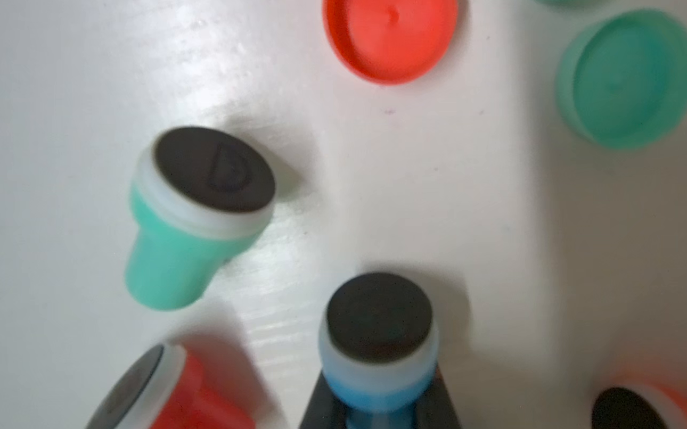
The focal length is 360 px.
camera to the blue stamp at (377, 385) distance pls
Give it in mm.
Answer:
74
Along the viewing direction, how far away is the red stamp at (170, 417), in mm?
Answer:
91
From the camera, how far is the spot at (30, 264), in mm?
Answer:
102
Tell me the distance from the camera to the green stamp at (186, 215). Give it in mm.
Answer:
67
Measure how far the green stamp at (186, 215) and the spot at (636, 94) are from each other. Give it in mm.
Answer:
95
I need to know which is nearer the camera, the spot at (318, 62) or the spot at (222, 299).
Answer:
spot at (318, 62)
